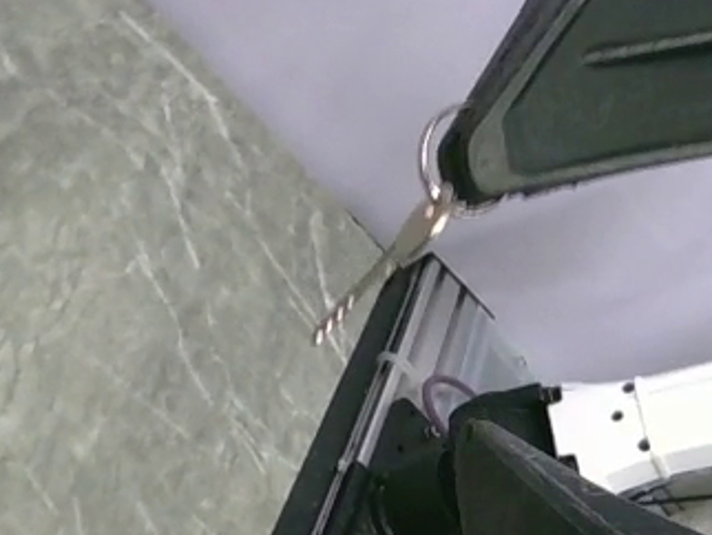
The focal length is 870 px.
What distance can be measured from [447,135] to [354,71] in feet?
1.948

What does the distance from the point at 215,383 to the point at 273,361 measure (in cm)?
6.1

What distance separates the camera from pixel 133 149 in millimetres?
613

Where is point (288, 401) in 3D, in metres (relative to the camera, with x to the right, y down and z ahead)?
(-0.048, 0.094, 0.602)

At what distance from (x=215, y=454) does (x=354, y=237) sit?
0.288 metres

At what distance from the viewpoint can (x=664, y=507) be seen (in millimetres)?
883

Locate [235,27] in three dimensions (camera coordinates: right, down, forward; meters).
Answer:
(-0.106, -0.206, 0.755)

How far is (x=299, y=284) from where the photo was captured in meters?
0.677

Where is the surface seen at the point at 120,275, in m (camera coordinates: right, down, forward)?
(-0.152, 0.005, 0.545)

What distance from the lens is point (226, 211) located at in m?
0.655

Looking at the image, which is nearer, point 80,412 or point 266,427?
point 80,412

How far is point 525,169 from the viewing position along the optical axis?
176 millimetres

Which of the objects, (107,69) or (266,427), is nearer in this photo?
(266,427)

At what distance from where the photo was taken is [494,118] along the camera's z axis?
0.570 feet

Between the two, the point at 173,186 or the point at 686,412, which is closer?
the point at 686,412

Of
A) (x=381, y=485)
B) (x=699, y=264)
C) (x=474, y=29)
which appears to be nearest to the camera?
(x=381, y=485)

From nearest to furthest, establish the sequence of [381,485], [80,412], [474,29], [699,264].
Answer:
[80,412]
[381,485]
[474,29]
[699,264]

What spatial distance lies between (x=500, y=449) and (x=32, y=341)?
399 mm

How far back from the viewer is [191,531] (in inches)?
19.23

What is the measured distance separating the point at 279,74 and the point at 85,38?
189 mm

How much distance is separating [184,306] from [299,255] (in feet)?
0.473

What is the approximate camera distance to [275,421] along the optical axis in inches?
22.96

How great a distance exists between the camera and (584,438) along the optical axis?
0.502 m
